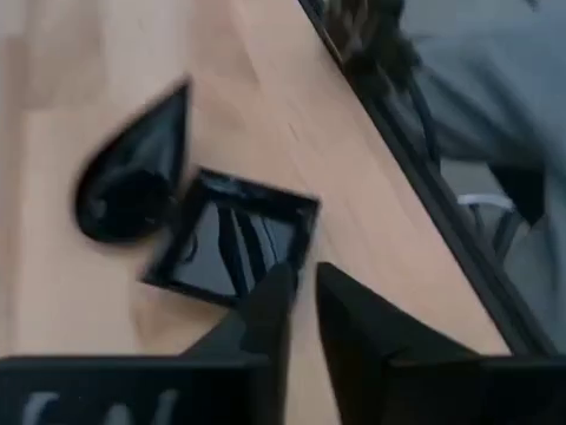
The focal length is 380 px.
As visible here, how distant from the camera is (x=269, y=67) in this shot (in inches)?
10.78

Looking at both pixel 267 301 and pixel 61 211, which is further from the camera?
pixel 61 211

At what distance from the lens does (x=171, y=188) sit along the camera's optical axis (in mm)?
192

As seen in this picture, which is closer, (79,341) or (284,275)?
(284,275)

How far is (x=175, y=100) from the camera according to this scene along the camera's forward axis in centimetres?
21.5

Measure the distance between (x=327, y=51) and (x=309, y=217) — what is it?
0.163 m

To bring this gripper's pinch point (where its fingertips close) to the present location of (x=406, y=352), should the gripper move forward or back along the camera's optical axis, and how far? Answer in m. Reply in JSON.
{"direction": "back", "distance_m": 0.051}

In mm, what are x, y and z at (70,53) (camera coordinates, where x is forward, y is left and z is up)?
(259, 148, 110)

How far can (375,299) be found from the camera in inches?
3.13

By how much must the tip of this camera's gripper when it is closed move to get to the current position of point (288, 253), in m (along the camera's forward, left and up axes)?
(0.072, 0.004, 0.001)

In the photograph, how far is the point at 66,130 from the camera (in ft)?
0.722

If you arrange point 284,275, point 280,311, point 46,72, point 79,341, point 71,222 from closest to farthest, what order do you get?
point 280,311 < point 284,275 < point 79,341 < point 71,222 < point 46,72

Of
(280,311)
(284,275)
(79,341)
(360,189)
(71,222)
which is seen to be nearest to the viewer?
(280,311)

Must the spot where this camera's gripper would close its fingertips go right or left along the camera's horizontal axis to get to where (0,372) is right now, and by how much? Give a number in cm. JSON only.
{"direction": "left", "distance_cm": 3.2}

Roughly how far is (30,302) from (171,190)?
8.0cm

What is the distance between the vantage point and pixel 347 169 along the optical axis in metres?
0.228

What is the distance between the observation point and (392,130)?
239 millimetres

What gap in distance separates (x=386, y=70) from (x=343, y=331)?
202 millimetres

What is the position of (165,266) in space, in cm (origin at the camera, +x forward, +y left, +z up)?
(17.1, 5.3, -2.4)

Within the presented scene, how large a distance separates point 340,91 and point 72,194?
0.182m

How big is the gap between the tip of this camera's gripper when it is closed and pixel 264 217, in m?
0.085

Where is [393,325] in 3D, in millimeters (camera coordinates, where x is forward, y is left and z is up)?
(68, -19, -20)

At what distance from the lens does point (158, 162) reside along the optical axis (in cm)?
19.6

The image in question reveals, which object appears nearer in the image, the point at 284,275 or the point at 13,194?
the point at 284,275

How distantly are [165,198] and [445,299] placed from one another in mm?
146

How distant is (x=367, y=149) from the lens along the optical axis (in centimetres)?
24.0

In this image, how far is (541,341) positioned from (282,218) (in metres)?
0.135
